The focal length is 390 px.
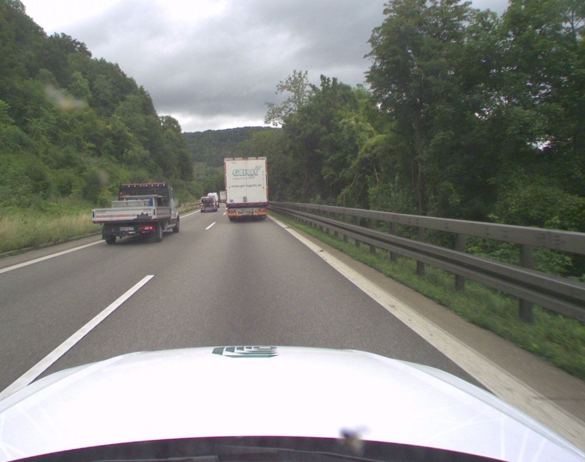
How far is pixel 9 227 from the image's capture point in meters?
12.1

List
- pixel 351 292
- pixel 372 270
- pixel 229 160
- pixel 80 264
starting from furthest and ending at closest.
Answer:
1. pixel 229 160
2. pixel 80 264
3. pixel 372 270
4. pixel 351 292

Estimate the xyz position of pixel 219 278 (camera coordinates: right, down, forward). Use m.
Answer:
(-1.46, 0.90, 7.66)

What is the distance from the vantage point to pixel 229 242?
1361 centimetres

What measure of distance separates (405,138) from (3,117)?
200 feet

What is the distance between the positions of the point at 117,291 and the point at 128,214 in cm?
595

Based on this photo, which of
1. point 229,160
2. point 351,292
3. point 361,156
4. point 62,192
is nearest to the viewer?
point 351,292

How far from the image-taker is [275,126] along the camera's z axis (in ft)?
186

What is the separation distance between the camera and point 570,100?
1380cm

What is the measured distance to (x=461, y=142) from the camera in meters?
17.3

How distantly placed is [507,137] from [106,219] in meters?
13.2

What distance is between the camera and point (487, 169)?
17.9 meters

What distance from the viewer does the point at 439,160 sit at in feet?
54.9

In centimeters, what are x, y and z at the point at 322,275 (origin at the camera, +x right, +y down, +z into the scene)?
(53, 83, 799)

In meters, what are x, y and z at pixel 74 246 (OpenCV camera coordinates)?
(-7.81, 0.57, 13.21)

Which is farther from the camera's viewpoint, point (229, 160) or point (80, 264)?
point (229, 160)

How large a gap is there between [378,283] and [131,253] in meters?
7.30

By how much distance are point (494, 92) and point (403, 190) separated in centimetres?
576

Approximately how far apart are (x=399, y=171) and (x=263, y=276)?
16824 mm

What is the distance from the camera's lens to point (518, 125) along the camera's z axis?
13326 mm

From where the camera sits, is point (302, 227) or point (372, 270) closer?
point (372, 270)

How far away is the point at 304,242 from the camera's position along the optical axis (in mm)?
13175

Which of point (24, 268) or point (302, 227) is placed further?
point (302, 227)
